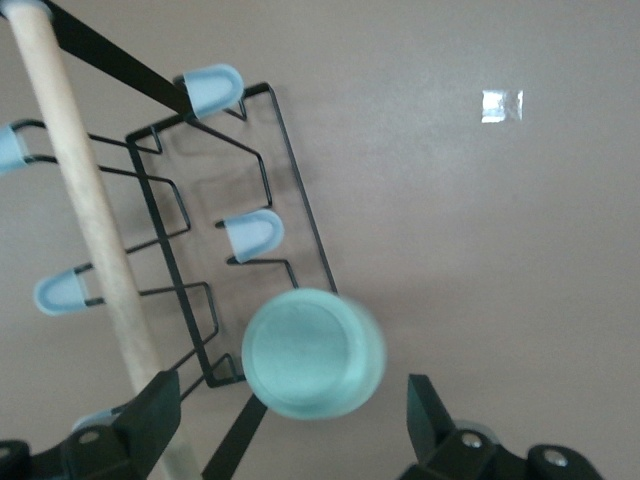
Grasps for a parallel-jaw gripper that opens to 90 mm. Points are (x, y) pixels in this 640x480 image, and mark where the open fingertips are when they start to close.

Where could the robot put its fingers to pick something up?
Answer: [[250, 192], [283, 267]]

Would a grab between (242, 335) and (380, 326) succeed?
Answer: Yes

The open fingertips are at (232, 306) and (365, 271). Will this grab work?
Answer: No

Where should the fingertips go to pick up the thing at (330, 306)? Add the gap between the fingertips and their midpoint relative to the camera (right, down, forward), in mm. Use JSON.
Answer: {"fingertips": [[247, 320], [385, 353]], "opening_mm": 90, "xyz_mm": [-5, 61, 246]}

